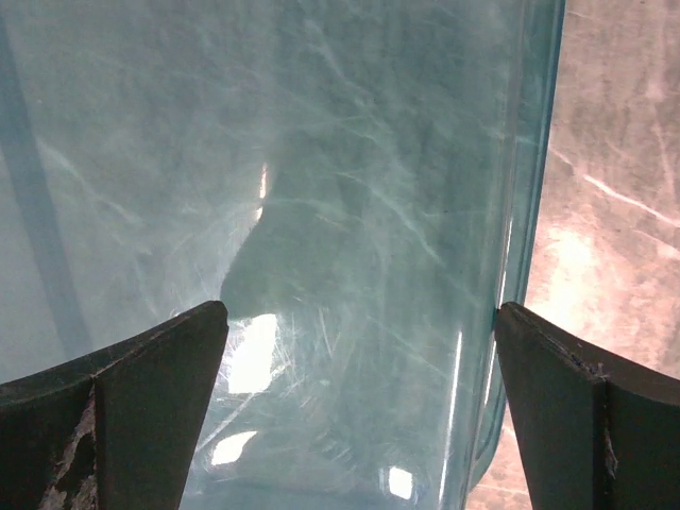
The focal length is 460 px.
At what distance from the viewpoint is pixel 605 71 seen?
176mm

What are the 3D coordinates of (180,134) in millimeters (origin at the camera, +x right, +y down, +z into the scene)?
(-74, -57, 222)

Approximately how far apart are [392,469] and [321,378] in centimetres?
7.6

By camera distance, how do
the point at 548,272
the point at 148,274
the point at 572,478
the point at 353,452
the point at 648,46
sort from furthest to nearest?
the point at 353,452 > the point at 148,274 > the point at 548,272 > the point at 648,46 > the point at 572,478

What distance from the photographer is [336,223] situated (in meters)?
0.23

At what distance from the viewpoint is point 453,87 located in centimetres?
19.0

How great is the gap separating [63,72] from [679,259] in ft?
0.97

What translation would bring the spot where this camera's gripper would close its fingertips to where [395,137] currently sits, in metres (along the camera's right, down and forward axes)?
(0.018, -0.070, 0.054)

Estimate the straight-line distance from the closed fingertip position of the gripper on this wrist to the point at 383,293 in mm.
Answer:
87

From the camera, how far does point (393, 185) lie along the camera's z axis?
212 millimetres

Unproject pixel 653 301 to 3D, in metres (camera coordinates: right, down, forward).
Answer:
(0.150, 0.022, 0.208)

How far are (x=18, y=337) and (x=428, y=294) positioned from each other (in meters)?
0.25

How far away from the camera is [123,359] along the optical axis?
97mm

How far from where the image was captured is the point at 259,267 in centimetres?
24.2

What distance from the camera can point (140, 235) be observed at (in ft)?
0.81

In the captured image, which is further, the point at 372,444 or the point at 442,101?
the point at 372,444

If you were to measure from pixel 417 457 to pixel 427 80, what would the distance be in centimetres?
21.1

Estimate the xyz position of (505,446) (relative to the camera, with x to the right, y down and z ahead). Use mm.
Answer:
(95, 110, 257)

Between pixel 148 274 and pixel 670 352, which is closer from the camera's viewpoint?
pixel 670 352

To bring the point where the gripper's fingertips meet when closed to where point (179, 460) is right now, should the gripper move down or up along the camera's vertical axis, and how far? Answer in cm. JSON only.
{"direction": "down", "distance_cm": 3.3}

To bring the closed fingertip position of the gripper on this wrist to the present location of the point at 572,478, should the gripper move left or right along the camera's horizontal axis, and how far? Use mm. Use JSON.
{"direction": "right", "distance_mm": 38}

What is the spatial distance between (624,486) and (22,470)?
89mm

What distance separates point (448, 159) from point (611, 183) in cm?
7.2

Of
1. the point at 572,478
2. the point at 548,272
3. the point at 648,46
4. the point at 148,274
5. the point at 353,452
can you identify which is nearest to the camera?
the point at 572,478

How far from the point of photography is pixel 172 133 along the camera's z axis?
0.22 metres

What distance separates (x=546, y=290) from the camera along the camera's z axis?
21.6 cm

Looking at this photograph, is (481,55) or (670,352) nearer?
(481,55)
